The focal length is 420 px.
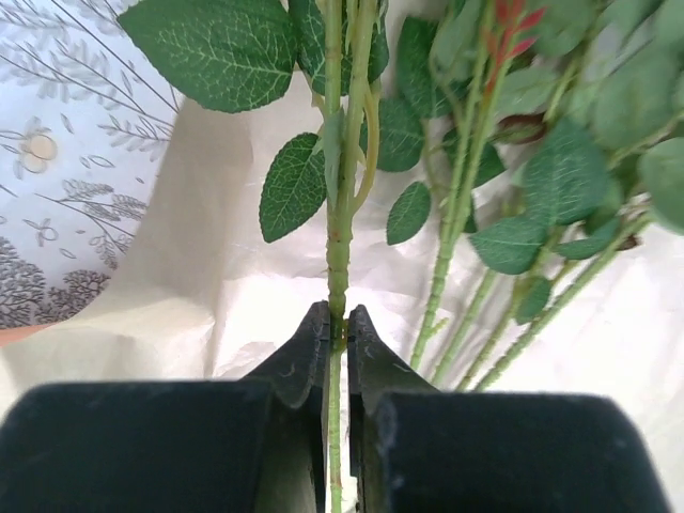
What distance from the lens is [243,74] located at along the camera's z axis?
0.105 m

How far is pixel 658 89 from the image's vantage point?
0.551 ft

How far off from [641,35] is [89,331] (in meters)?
0.246

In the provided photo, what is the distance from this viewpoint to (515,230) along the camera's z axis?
0.684 ft

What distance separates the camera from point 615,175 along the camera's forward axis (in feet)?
0.627

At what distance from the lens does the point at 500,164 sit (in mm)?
205

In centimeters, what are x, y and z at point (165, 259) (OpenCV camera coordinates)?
(-7.9, -0.1, 18.5)

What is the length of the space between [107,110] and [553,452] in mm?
191

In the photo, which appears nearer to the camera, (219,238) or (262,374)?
(262,374)

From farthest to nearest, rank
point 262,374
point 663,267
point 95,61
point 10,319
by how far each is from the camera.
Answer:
point 663,267 → point 10,319 → point 95,61 → point 262,374

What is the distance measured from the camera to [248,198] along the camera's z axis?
19.0 centimetres

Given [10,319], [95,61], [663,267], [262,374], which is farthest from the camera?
[663,267]

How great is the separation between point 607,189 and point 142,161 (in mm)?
210

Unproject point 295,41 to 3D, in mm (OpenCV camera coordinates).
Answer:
(-12, -56, 105)

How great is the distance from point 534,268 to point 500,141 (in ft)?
0.224

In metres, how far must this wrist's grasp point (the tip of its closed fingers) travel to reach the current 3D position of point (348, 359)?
0.054

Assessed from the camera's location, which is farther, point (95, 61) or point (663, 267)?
point (663, 267)

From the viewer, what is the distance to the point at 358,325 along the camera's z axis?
11.8 cm

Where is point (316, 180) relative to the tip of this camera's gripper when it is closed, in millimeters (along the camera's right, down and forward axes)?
(-8, -48, 2)

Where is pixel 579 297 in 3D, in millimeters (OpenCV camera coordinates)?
(145, 23, 254)

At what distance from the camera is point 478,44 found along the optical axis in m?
0.173

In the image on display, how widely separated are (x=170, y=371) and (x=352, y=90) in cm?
14.0

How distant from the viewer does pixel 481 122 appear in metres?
0.183

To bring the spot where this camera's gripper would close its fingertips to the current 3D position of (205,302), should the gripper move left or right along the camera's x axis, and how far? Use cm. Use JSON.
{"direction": "left", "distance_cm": 6.3}

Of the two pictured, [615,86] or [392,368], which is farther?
[615,86]

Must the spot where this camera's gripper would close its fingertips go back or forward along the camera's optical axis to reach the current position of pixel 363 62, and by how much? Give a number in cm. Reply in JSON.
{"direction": "back", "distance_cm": 5.0}

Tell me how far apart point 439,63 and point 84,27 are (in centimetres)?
14.0
